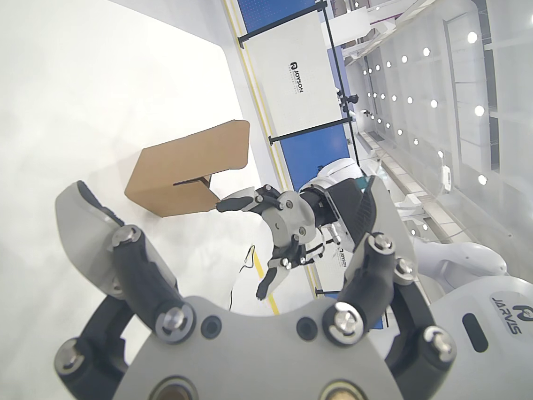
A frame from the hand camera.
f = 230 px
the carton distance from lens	27 centimetres
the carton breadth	11 centimetres
